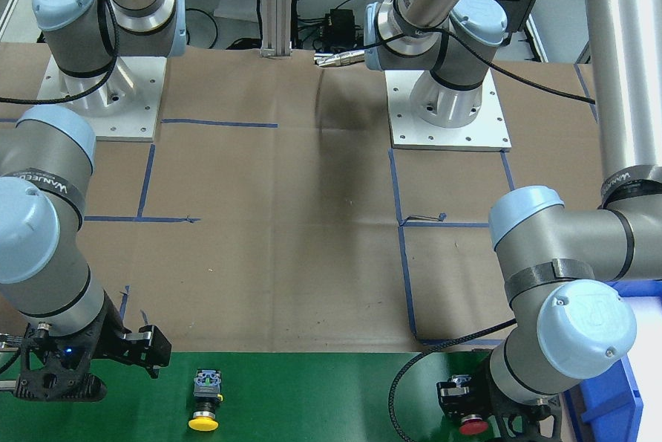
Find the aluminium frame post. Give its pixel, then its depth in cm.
(276, 9), 108.8 cm
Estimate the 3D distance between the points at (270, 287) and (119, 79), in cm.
53.8
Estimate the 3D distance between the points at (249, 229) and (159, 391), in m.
0.343
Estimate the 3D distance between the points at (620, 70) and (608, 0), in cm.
8.0
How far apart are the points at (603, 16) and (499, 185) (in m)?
0.506
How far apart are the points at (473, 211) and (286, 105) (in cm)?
45.9
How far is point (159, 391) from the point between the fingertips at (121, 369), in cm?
8.6
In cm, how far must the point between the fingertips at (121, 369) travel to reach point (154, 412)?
9.0
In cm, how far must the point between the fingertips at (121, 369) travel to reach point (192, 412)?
11.7
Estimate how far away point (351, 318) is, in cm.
88.3
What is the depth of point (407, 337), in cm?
87.0
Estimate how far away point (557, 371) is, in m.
0.459
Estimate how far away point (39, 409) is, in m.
0.716
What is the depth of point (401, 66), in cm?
96.8
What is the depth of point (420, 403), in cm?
74.6
